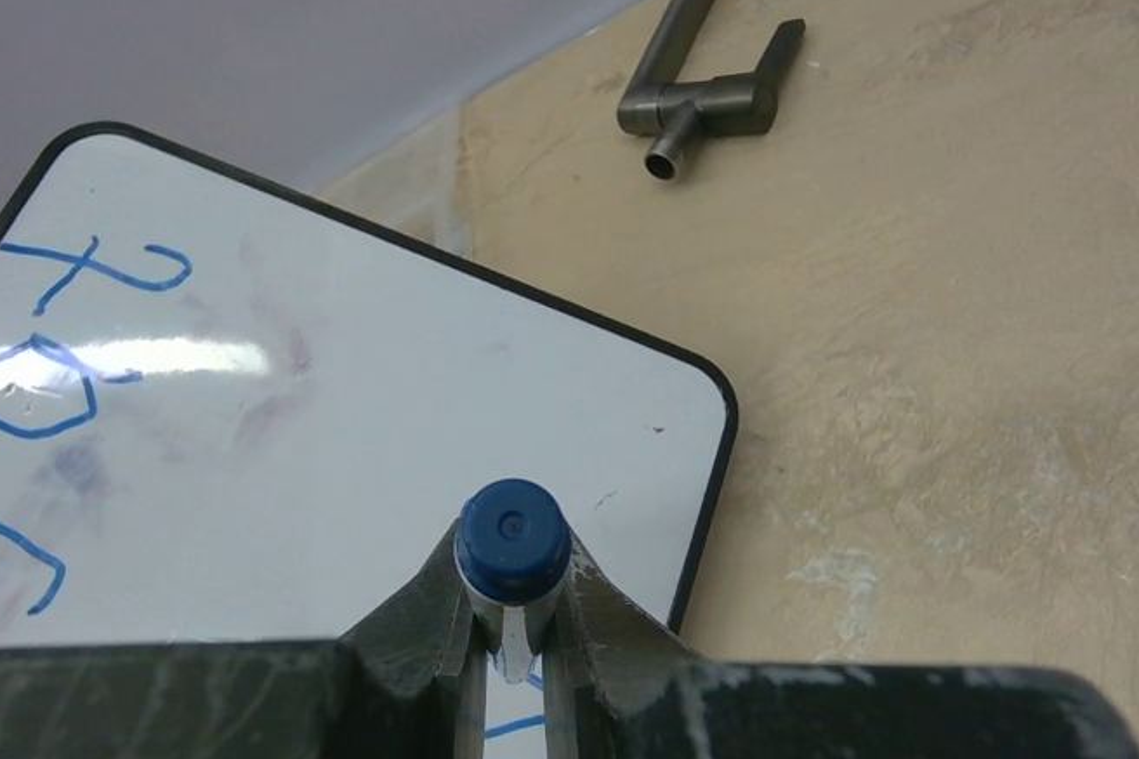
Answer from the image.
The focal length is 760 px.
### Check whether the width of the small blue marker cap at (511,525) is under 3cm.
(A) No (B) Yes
(B) Yes

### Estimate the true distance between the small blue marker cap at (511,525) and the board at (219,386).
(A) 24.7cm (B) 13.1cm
(A) 24.7cm

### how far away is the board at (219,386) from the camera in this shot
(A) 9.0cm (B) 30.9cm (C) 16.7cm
(B) 30.9cm

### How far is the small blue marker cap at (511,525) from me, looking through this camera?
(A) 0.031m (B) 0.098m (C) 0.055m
(B) 0.098m

